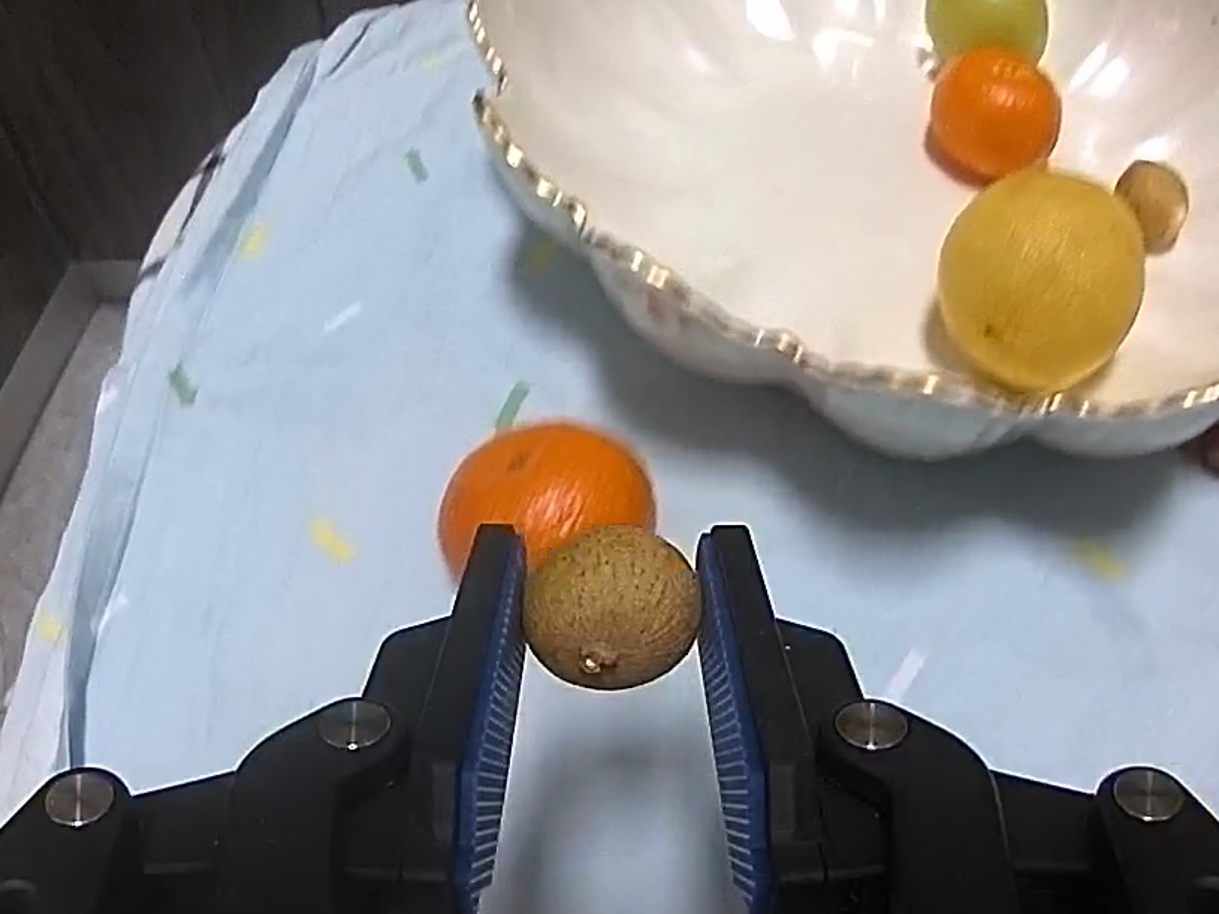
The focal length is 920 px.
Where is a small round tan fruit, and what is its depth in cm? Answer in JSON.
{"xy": [610, 608], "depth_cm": 10.7}
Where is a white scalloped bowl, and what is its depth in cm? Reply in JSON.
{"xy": [709, 83], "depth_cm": 32.7}
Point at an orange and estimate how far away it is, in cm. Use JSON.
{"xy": [545, 483], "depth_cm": 18.6}
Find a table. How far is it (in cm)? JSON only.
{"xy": [322, 261], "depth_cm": 28.1}
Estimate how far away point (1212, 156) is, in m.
0.274
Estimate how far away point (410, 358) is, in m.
0.253
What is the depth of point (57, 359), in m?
0.875
